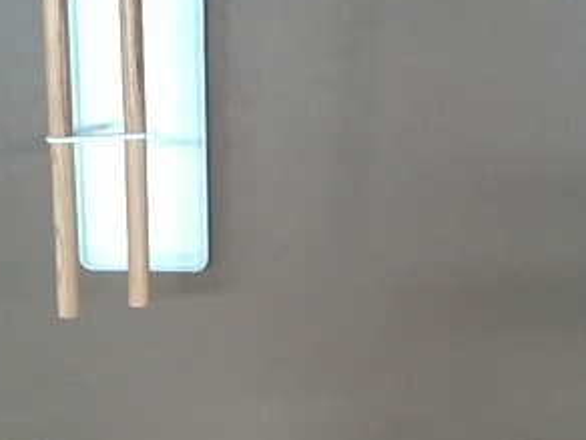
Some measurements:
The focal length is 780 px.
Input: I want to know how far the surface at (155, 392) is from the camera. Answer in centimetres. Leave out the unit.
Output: 66.8
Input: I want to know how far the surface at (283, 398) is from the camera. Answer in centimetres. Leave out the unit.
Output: 65.9
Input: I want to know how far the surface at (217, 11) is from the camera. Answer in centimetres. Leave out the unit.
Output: 60.9
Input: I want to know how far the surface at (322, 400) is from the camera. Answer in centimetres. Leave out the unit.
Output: 65.7
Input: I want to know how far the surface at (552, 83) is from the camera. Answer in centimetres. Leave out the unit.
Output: 59.6
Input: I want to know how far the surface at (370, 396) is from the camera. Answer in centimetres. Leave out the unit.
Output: 65.2
